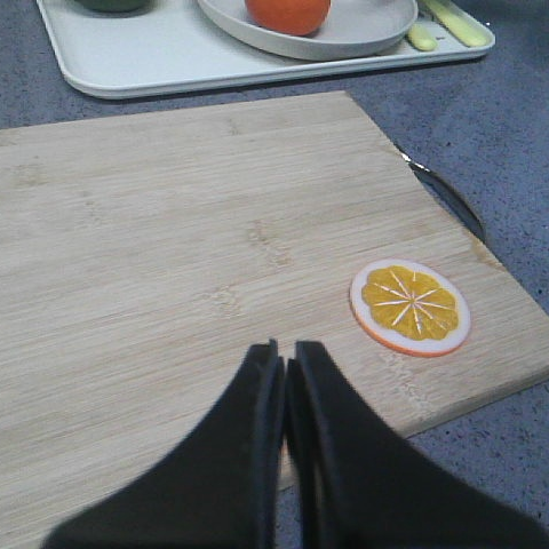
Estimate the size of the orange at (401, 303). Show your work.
Physical size ≈ 5.8 cm
Opposite edges: (353, 279), (466, 336)
Apparent size = √((466 - 353)² + (336 - 279)²) = 127 px
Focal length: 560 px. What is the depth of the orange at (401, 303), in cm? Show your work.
Depth = focal length · physical size / apparent size = 560 · 5.8 / 127 = 25.6 cm
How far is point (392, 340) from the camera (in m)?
0.254
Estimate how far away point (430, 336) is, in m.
0.259
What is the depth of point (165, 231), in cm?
28.7
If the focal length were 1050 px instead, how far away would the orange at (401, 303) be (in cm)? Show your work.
Depth = focal length · physical size / apparent size = 1050 · 5.8 / 127 = 48.0 cm
